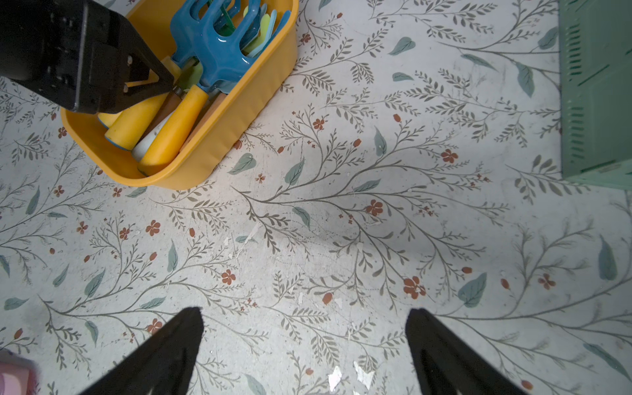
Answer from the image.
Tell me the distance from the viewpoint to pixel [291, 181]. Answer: 24.7 centimetres.
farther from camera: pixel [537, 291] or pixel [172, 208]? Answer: Pixel [172, 208].
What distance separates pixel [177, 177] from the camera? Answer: 21.6 centimetres.
